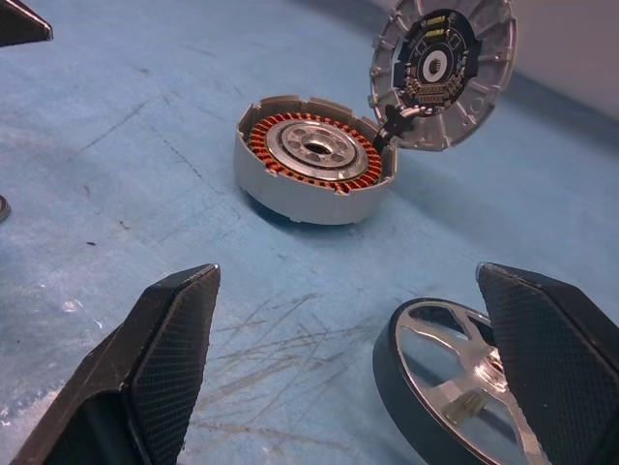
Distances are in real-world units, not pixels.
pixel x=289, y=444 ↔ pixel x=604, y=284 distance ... 24.0 cm
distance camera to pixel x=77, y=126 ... 23.1 cm
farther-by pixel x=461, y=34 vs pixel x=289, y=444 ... 5.6 cm
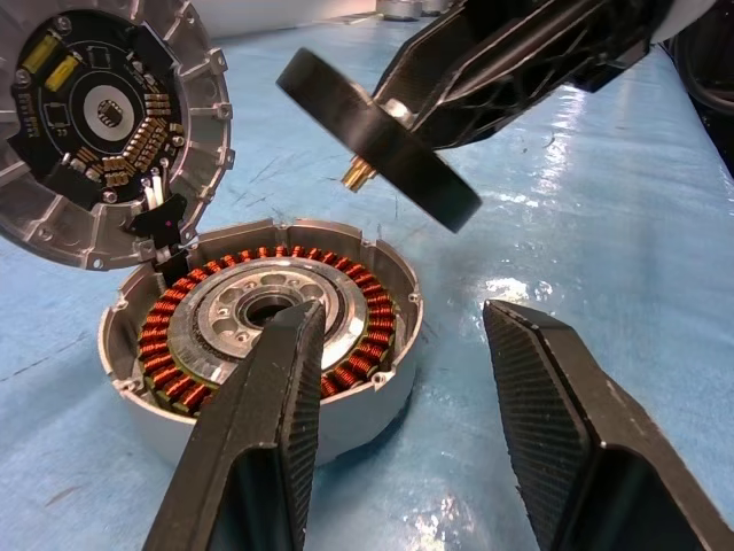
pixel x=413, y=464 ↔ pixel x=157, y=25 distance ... 15.2 cm
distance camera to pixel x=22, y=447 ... 12.9 cm
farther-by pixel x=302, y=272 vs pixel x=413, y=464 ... 2.6 cm
